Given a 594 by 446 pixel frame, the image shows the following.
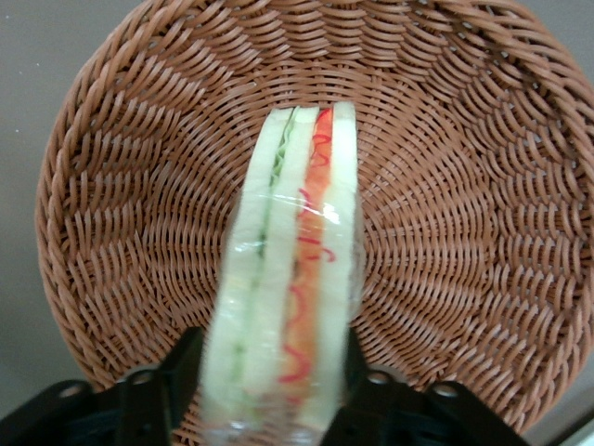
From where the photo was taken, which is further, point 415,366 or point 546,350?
point 415,366

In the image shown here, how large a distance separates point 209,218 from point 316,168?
0.101 m

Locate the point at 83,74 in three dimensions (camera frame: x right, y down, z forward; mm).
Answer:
(-100, -71, 166)

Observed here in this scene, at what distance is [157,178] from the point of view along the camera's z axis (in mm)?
220

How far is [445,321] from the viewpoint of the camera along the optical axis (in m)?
0.230

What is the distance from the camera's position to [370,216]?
219mm

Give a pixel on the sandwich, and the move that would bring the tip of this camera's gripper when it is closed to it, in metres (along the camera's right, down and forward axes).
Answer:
[289,279], offset (0.008, -0.033, -0.027)

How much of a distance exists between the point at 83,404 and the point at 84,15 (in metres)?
0.218

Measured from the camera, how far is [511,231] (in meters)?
0.209

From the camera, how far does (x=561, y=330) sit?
185 millimetres

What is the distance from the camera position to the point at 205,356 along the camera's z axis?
5.27 inches

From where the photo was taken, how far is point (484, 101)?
0.183 meters

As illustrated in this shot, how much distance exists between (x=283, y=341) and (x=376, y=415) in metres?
0.048

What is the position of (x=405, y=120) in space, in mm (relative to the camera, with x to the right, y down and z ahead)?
(60, -62, 206)

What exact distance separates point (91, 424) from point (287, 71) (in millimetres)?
183

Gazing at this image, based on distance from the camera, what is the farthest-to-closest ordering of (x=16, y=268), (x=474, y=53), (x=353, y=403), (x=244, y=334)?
(x=16, y=268)
(x=474, y=53)
(x=244, y=334)
(x=353, y=403)

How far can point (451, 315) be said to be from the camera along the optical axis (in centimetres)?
22.9

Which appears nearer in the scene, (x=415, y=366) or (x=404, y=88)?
(x=404, y=88)
